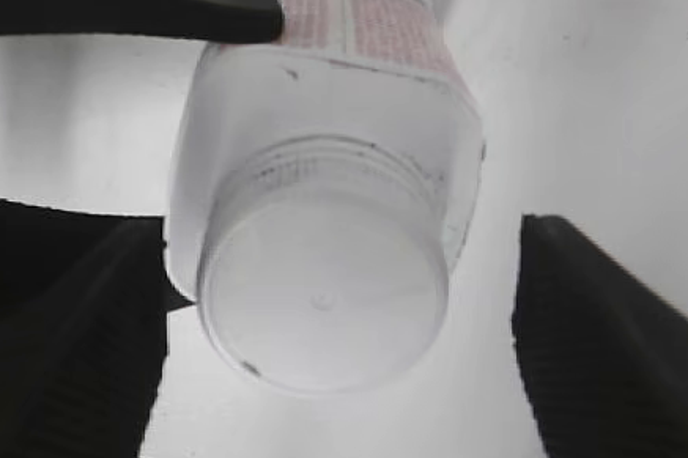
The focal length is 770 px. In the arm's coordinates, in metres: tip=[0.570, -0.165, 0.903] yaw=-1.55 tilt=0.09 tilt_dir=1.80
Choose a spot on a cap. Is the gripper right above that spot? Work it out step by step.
Cap: at (325, 301)
Spot straight below the gripper: (342, 278)
Error right in the image ≈ -0.002 m
Error up in the image ≈ -0.001 m
Image right, in the arm's axes = (cos(yaw), sin(yaw)) = (cos(-1.55), sin(-1.55)) = (0.021, -1.000)
Image up, in the arm's axes = (-sin(yaw), cos(yaw)) = (1.000, 0.021)
Move = error right × image right + error up × image up = -0.002 × (0.021, -1.000) + (-0.001) × (1.000, 0.021) = (-0.001, 0.002) m
New position = tip + move = (0.570, -0.165) + (-0.001, 0.002) = (0.569, -0.163) m
Distance to move = √((-0.001)² + 0.002²) = 0.002 m
Lined up (within 0.02 m)? 0.002 < 0.02, so yes
